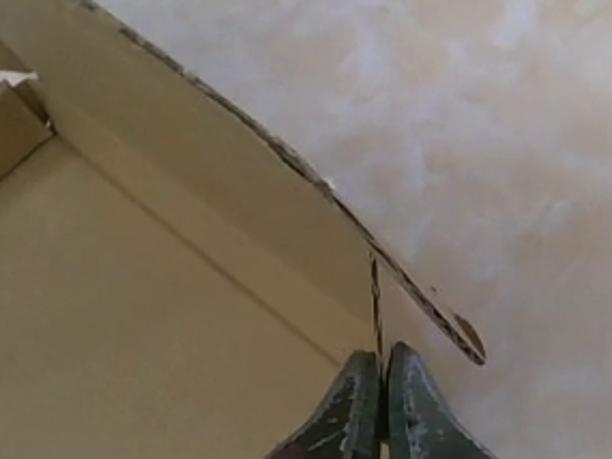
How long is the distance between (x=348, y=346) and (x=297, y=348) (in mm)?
19

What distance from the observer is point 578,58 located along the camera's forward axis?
0.298m

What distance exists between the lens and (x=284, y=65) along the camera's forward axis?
0.330 metres

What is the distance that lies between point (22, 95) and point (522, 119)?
7.14 inches

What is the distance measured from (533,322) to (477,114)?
8.0 centimetres

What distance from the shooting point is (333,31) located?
12.97 inches

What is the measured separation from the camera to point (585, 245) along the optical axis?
10.75 inches

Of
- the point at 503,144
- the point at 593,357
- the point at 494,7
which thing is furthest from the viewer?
the point at 494,7

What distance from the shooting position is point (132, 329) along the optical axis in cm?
30.1

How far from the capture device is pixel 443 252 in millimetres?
286

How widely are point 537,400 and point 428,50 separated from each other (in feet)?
0.448

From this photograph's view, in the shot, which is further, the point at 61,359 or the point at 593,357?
the point at 61,359

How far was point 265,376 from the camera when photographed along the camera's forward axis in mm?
282

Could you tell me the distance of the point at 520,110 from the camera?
29.7 centimetres

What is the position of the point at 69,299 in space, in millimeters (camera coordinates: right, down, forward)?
(-83, 25, 311)

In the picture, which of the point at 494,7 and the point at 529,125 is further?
the point at 494,7

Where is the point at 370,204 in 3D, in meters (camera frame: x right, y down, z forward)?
(0.023, -0.009, 0.300)

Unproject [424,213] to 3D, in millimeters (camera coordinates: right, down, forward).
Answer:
(42, -6, 293)

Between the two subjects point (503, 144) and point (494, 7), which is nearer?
point (503, 144)

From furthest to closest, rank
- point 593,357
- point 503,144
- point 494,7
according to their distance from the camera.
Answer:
point 494,7, point 503,144, point 593,357

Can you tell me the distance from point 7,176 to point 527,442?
217 millimetres

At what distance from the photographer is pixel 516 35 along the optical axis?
0.308 meters

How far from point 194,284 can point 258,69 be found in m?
0.089
